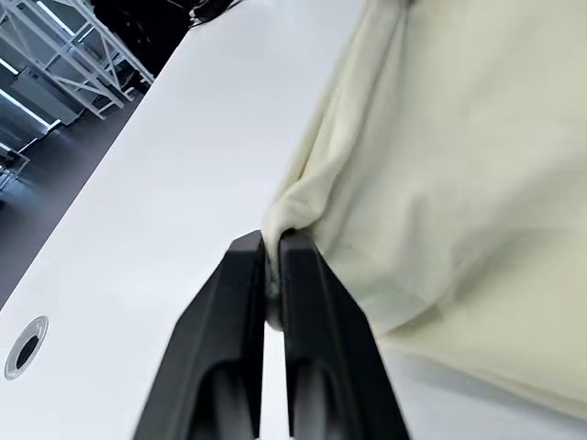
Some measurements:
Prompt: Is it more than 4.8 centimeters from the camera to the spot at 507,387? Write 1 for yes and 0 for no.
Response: 1

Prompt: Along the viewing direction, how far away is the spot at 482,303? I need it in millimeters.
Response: about 105 millimeters

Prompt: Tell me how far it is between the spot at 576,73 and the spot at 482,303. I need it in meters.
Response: about 0.133 meters

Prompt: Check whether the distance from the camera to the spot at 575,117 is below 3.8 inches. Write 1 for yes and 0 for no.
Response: 0

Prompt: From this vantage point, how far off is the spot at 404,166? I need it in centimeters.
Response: about 14.7 centimeters

